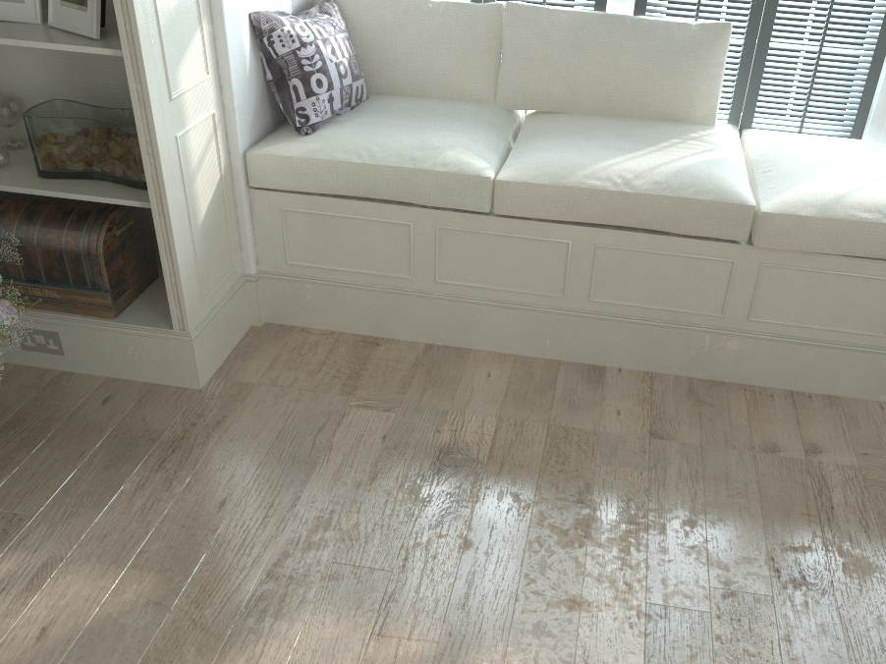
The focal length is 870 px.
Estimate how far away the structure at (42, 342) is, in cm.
266.2
